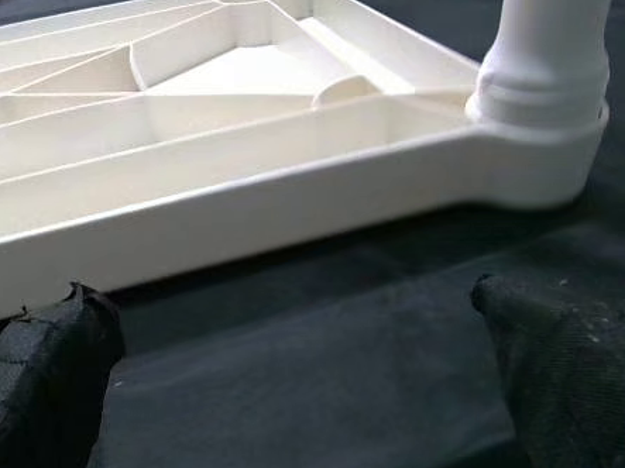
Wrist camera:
Please tell me the depth of point (567,367) as seen from the camera.
[1] 8 cm
[2] 16 cm
[3] 31 cm

[1]

How far away does point (541,216) sit from the point where this was shot?
[1] 11 cm
[2] 22 cm

[2]

So how far away from us is point (474,195) in this picture?
[1] 89 cm
[2] 56 cm
[3] 36 cm
[4] 23 cm

[4]

Which is more close to camera, point (490,134) or point (426,306)?
[1] point (490,134)
[2] point (426,306)

[2]

How far from the camera would you say point (165,333) is?
[1] 18 cm
[2] 36 cm
[3] 25 cm
[4] 51 cm

[1]

how far is it point (567,367) to point (556,9)
[1] 54 cm
[2] 29 cm
[3] 16 cm
[4] 8 cm

[3]

What's the distance from my viewpoint to point (556,9)?
[1] 40 cm
[2] 80 cm
[3] 20 cm

[3]

